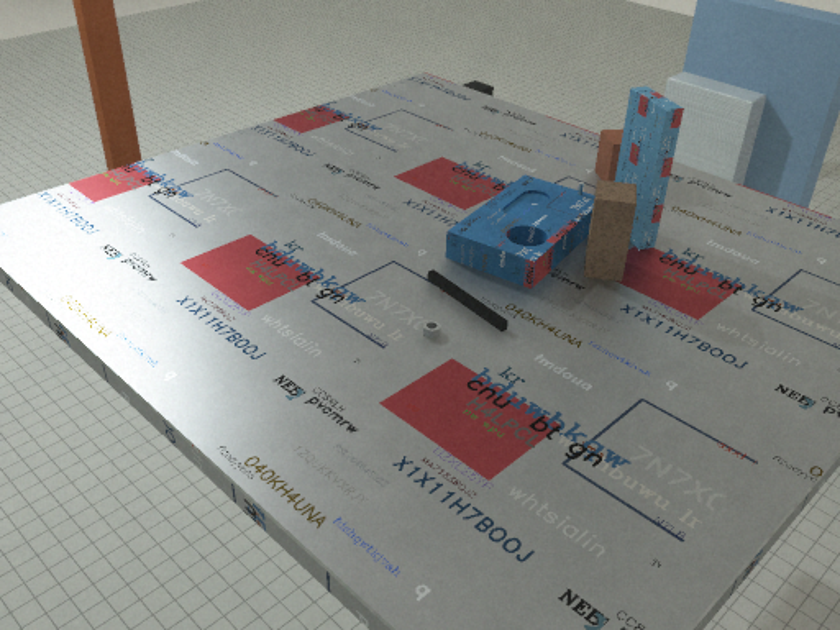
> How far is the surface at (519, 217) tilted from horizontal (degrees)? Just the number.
5
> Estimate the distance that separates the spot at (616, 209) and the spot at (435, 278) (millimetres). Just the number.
234
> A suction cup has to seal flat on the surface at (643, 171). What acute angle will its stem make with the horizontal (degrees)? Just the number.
0
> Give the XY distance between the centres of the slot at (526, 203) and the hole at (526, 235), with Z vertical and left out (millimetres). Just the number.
89
